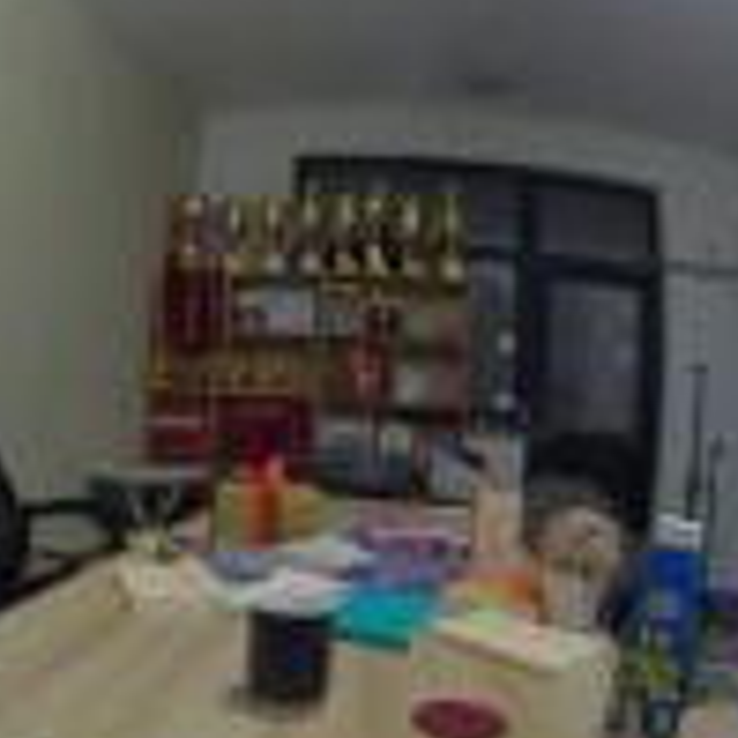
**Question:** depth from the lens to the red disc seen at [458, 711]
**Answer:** Looks like 554 millimetres.

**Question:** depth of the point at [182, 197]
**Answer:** Looks like 3833 millimetres.

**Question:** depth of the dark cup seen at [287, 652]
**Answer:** Looks like 520 millimetres.

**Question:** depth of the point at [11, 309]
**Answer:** Looks like 2264 millimetres.

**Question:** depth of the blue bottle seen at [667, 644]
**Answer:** Looks like 444 millimetres.

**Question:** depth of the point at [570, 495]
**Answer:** Looks like 3148 millimetres.

